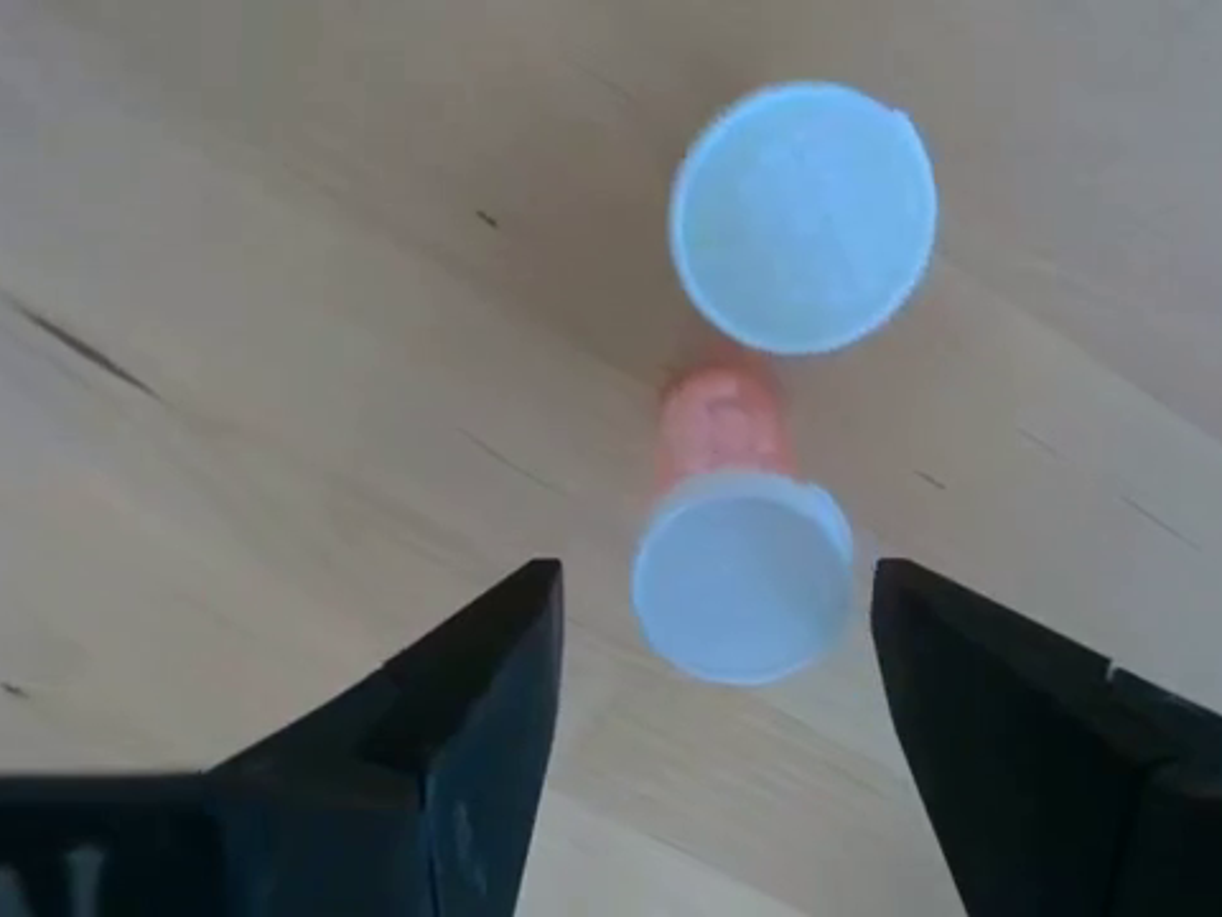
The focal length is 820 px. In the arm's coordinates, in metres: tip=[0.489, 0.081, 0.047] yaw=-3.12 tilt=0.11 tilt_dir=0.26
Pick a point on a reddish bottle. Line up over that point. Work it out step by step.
Reddish bottle: pixel (742, 584)
Spot straight below the gripper: (724, 588)
Gap right in the picture: about 0.001 m
Gap up in the picture: about 0.012 m
Picture right, in the arm's axes = (cos(yaw), sin(yaw)) = (cos(-3.12), sin(-3.12)) = (-1.000, -0.022)
Picture up, in the arm's axes = (-sin(yaw), cos(yaw)) = (0.022, -1.000)
Move = gap right * picture right + gap up * picture up = 0.001 * (-1.000, -0.022) + 0.012 * (0.022, -1.000) = (-0.001, -0.012) m
Target = tip + move = (0.489, 0.081) + (-0.001, -0.012) = (0.488, 0.069) m
Length of the move = sqrt((-0.001)^2 + (-0.012)^2) = 0.012 m
Lined up before the move (within 0.02 m)? 0.012 < 0.02, so yes
